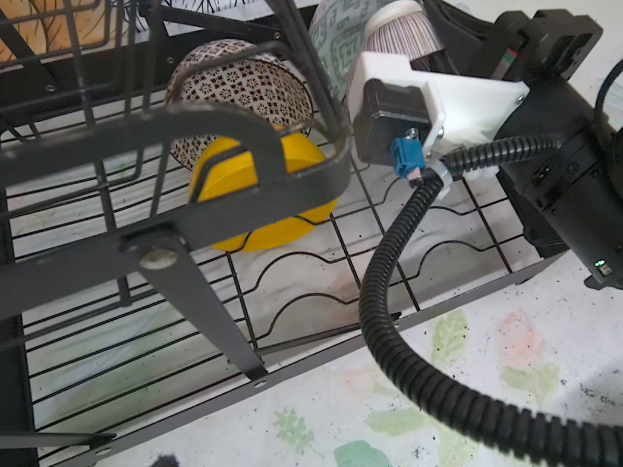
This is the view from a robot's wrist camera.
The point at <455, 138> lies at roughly 206 mm from the camera.
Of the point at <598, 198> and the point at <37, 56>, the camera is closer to the point at <598, 198>.
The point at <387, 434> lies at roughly 300 mm from the camera.
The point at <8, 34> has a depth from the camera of 333 mm.
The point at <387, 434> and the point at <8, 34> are 388 mm apart.
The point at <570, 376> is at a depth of 304 mm.
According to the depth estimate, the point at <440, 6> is 261 mm from the camera.
